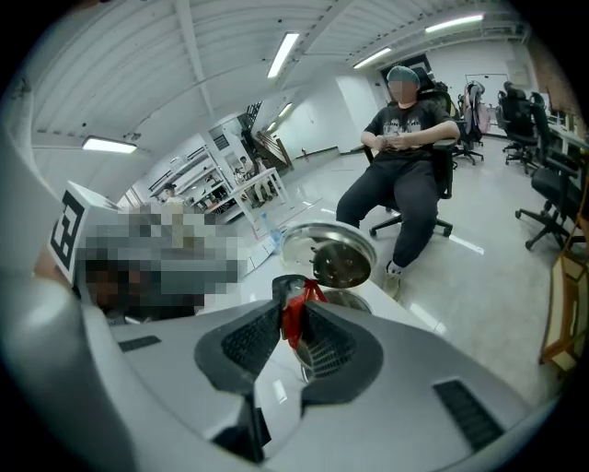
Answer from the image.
[request] In this picture, how far from the camera is the spot at pixel (227, 192) (feet)? No need to be exact.
[reply] 11
[request] Say which is nearer to the lens: the spot at pixel (191, 192) or the spot at pixel (269, 238).
[reply] spot at pixel (269, 238)
[request] Guess how far the spot at pixel (320, 169) is from the lens. (Unit: feet) No need to be exact.
[reply] 13
[request] Which of the spot at pixel (268, 267) and the spot at pixel (335, 143) is at the greater distance from the camera?
[reply] spot at pixel (335, 143)
[request] the depth at the spot at pixel (388, 275) (feet)? No need to be exact.
[reply] 2
